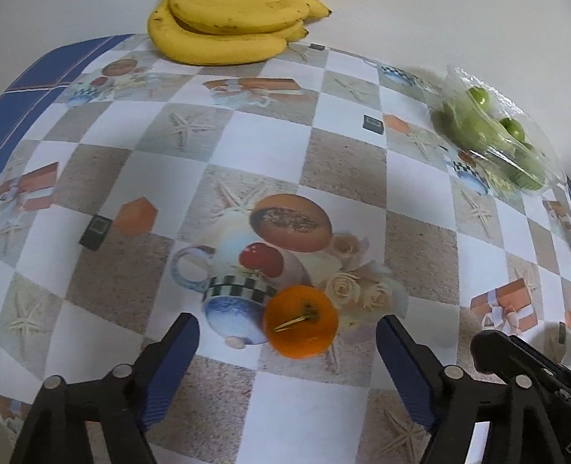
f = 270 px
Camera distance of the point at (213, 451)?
Maybe 10.5 centimetres.
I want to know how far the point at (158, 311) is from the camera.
13.6 centimetres.
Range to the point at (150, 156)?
That's 18.1 centimetres.
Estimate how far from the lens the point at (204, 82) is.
Maybe 23.2 centimetres.
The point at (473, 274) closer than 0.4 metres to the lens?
Yes
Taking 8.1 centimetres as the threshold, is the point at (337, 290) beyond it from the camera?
Yes
